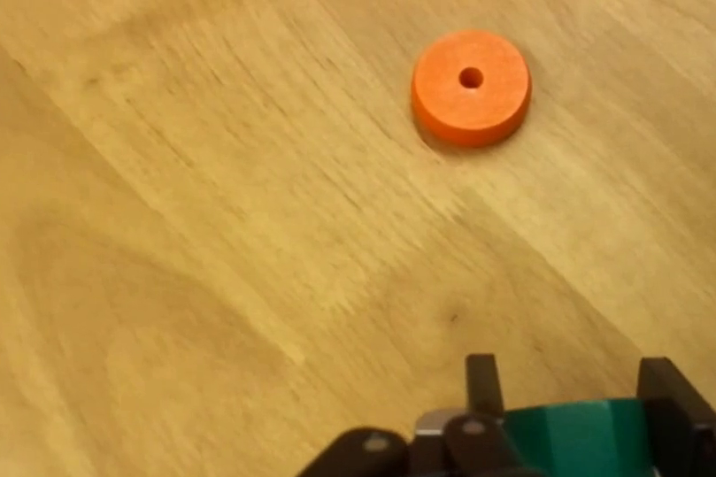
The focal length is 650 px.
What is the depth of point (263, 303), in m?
0.20
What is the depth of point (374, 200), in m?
0.20
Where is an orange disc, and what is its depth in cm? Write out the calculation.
Location: (472, 72)
Opposite edges: (411, 88), (530, 88)
Size in pixels = 530 - 411 = 119 px
Actual size ~ 3.6 cm
Distance from the camera = focal length * actual size / size in pixels = 650 * 3.6 / 119 = 19.7 cm
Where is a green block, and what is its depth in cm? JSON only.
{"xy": [578, 441], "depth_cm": 15.1}
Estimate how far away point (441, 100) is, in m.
0.20
